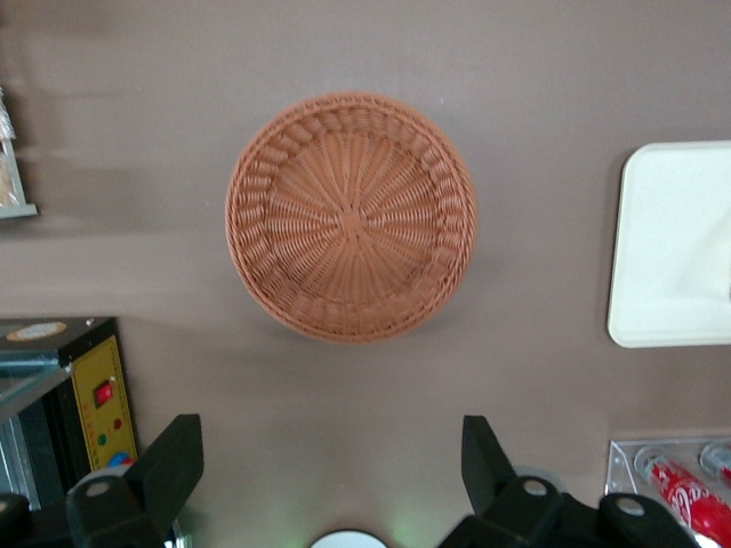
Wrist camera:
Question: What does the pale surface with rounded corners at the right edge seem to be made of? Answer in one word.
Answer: Plastic

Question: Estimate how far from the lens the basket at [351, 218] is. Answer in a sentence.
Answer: In camera coordinates, the basket at [351, 218] has a depth of 55.8 cm.

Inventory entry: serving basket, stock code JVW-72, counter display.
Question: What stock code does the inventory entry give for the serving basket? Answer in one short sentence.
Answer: The stock code is JVW-72.

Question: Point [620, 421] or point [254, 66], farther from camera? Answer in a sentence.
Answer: Given point [620, 421] and point [254, 66], the farther one from the lens is point [620, 421].

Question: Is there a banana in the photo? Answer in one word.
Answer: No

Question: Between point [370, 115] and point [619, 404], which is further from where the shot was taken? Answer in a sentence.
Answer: When point [619, 404] and point [370, 115] are compared by camera distance, the farther is point [619, 404].

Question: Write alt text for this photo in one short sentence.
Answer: A round wicker basket sits on a grey surface, with a white tray, red bottles and a black and yellow machine around the edges.

